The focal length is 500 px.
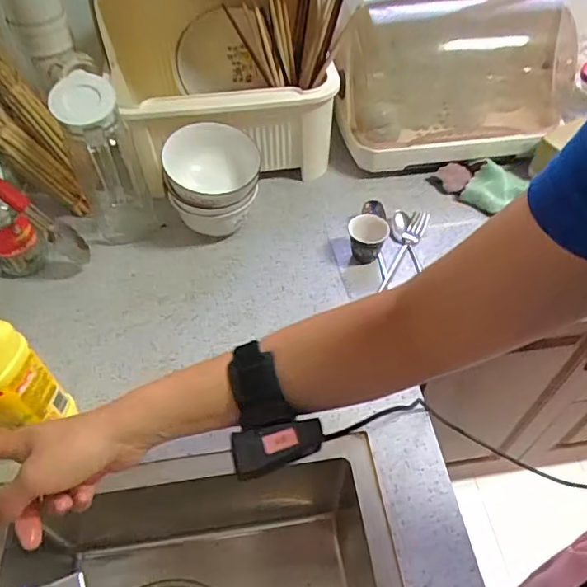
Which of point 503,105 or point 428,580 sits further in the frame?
point 503,105

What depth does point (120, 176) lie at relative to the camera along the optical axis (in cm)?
68.4

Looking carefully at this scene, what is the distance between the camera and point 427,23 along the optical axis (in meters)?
0.94

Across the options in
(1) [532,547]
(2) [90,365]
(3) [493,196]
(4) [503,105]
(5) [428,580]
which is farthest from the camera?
(1) [532,547]

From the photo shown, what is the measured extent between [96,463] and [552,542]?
1.31m

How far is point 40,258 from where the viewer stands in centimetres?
69.4

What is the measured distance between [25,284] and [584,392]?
1007 mm

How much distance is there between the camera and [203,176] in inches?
27.67

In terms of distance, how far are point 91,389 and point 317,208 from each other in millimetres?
414

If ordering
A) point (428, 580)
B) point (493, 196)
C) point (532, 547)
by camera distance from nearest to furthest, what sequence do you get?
point (428, 580)
point (493, 196)
point (532, 547)

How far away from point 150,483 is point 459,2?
940 millimetres

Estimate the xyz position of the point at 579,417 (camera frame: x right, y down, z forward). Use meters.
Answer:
(0.605, 0.262, 1.065)

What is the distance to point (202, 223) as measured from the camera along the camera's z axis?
689mm

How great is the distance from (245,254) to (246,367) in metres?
0.36

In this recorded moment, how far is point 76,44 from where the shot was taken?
2.374ft

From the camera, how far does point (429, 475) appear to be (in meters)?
0.53

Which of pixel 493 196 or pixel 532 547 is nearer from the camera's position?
pixel 493 196

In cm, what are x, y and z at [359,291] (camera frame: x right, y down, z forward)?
(8.9, -0.3, 68.4)

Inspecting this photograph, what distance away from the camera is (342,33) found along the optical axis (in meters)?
0.77

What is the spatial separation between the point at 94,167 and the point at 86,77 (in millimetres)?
104

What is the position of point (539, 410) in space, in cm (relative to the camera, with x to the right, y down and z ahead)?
(49.7, 23.6, 101.8)

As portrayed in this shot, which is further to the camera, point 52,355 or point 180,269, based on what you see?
point 180,269

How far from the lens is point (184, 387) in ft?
1.23
